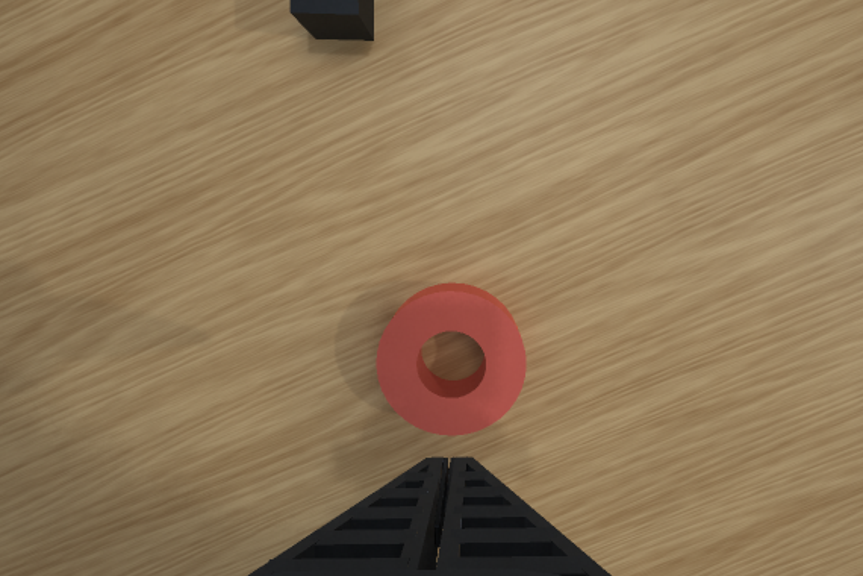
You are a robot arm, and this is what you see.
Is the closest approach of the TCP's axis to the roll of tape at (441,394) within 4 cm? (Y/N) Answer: Y.
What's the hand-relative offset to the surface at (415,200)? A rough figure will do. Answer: Left: 2 cm, up: 7 cm and forward: 9 cm.
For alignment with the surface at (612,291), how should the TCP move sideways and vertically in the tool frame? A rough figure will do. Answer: Right: 7 cm and up: 3 cm.
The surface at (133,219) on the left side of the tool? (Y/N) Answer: Y.
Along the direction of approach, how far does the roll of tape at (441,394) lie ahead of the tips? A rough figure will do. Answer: Approximately 8 cm.
